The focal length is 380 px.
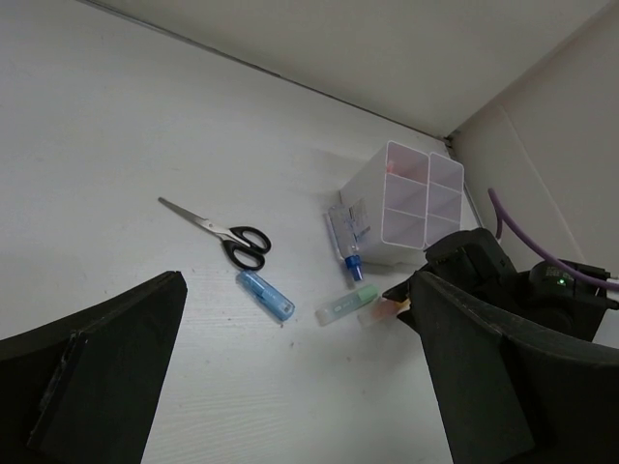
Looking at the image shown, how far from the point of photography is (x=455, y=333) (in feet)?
0.35

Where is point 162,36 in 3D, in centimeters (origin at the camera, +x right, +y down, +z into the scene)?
(-24.5, -32.8, 61.0)

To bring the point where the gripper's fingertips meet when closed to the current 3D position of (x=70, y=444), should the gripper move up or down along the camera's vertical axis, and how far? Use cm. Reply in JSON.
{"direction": "down", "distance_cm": 2.9}

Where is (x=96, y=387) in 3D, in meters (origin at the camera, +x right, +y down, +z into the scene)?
(-0.052, 0.036, 0.089)

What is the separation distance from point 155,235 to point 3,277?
0.482ft

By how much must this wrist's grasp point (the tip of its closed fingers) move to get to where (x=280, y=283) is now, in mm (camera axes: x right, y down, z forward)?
(-38, 46, 363)

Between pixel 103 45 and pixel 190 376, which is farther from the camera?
pixel 103 45

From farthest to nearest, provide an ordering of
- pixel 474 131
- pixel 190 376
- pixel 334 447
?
pixel 474 131 → pixel 334 447 → pixel 190 376

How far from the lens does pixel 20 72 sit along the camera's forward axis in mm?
450

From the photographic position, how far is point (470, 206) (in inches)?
36.24

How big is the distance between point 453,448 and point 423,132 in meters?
0.98

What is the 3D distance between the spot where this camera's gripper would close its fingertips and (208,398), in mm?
307

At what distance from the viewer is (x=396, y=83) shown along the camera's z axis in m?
0.83

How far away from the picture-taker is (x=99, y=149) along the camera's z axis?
1.503 feet

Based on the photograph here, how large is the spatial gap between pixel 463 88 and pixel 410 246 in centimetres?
47.7

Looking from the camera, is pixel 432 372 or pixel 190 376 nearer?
pixel 432 372

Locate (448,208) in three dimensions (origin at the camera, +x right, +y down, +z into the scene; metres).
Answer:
(0.247, -0.053, 0.688)

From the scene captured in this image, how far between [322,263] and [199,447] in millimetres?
291

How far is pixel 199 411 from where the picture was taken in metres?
0.39

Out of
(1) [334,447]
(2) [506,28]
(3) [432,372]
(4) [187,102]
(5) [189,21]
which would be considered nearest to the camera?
(3) [432,372]

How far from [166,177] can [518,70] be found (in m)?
0.80

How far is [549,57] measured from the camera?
83.6 cm

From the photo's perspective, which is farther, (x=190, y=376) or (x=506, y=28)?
(x=506, y=28)

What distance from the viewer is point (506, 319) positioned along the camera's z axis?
0.09 metres

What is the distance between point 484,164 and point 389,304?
1.877 feet

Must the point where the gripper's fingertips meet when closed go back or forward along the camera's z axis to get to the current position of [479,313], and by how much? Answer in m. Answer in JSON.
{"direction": "back", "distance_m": 0.052}

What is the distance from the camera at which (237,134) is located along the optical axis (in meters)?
0.60
